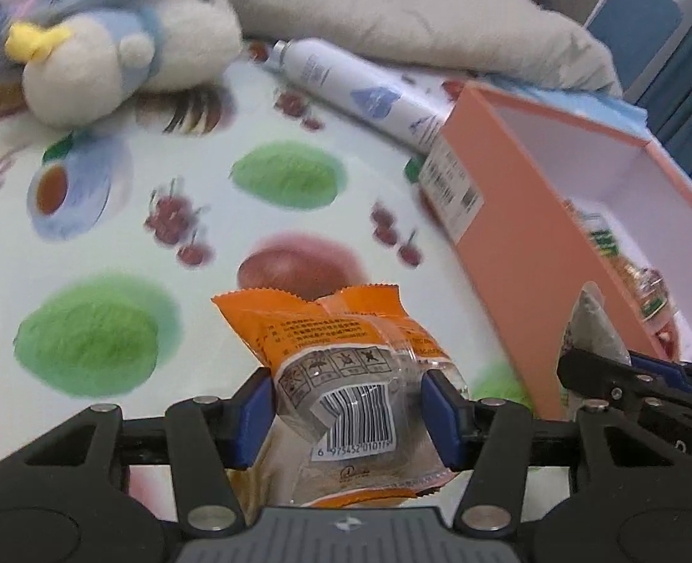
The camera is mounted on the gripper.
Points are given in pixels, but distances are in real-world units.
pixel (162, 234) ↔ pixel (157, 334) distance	8.3 cm.
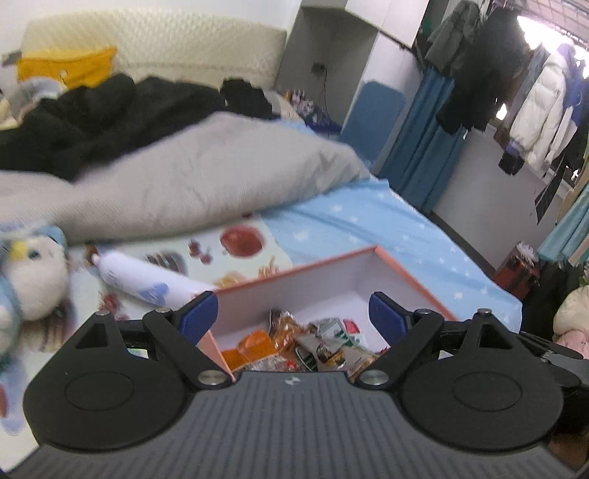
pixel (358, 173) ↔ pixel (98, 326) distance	90.7 cm.
